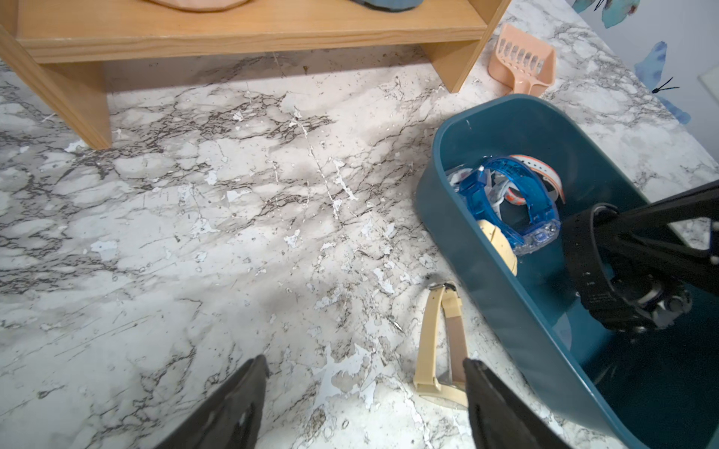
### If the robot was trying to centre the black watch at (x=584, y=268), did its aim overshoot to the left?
Yes.

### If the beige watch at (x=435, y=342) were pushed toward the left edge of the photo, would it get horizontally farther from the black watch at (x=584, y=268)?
Yes.

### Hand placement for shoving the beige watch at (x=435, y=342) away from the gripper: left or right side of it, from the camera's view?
Left.

